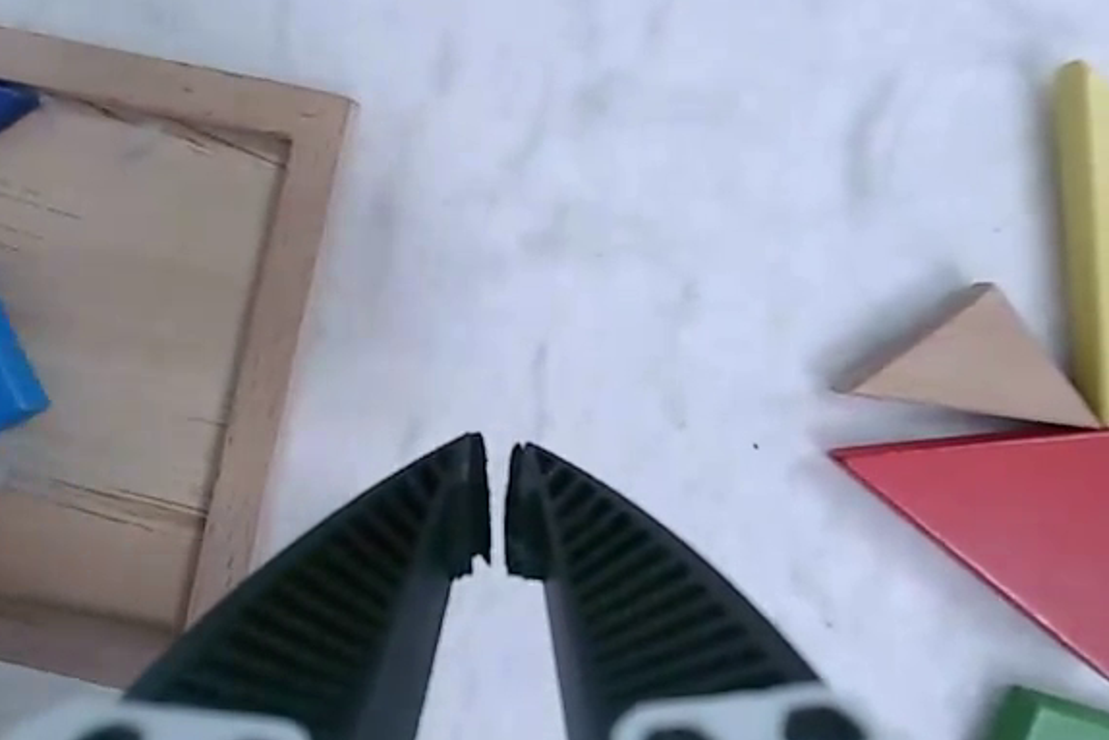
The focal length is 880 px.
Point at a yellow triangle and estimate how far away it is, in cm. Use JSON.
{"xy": [1092, 244], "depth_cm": 15.8}
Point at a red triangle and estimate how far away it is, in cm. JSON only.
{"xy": [1015, 514], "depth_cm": 16.0}
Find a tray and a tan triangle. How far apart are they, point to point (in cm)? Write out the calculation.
Tray: pixel (271, 360), depth ≈ 17.1 cm
Tan triangle: pixel (976, 368), depth ≈ 15.8 cm
Gap in the image plane ≈ 13.0 cm
Depth gap = 17.1 - 15.8 = 1.3 cm
Total distance = sqrt(gap in the image plane^2 + depth gap^2) = sqrt(13.0^2 + 1.3^2) = 13.1 cm
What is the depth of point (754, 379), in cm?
16.9
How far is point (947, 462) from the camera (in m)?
0.160
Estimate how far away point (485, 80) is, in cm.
17.0
